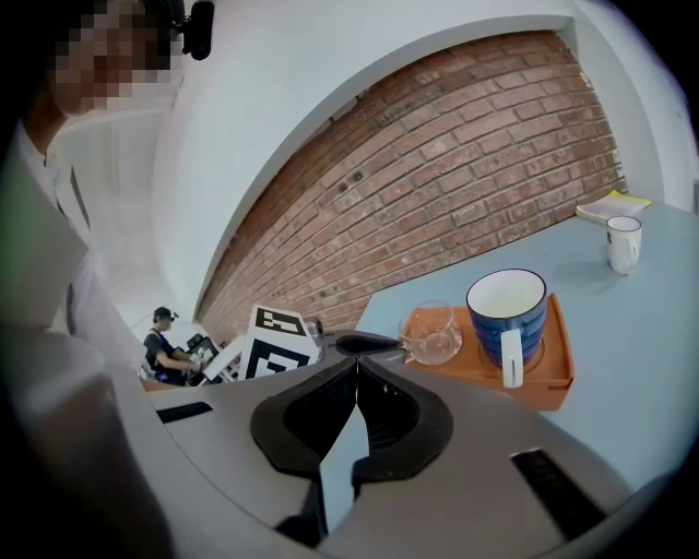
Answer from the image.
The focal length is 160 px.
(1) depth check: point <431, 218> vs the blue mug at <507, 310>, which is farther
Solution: Point <431, 218> is the farther one.
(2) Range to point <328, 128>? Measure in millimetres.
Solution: Around 473 millimetres.
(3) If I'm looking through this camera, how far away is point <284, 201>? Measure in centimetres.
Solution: It's 68.0 centimetres away.
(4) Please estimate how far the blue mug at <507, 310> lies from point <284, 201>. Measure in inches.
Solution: Just about 32.5 inches.
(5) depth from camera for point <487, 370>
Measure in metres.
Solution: I'd say 0.147 metres.
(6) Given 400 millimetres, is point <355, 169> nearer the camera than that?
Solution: no
